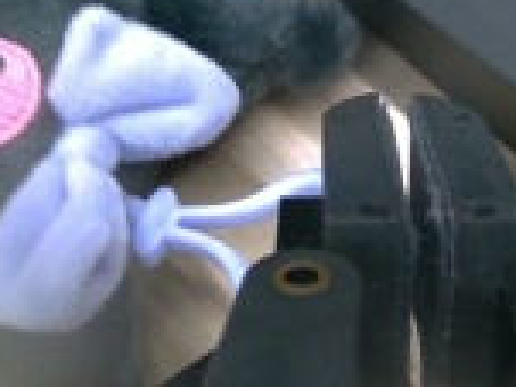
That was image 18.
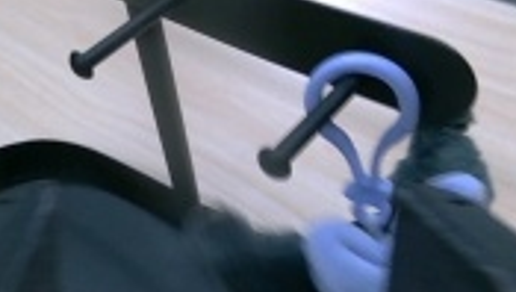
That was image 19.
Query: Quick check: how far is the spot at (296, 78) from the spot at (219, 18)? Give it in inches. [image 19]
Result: 10.0 inches
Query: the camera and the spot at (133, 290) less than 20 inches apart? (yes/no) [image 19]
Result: Yes
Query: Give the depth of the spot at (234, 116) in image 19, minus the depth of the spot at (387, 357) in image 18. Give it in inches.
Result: 13.5 inches
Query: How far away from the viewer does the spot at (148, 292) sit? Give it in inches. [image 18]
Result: 5.8 inches
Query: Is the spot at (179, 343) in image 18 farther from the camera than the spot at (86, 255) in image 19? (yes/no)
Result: No
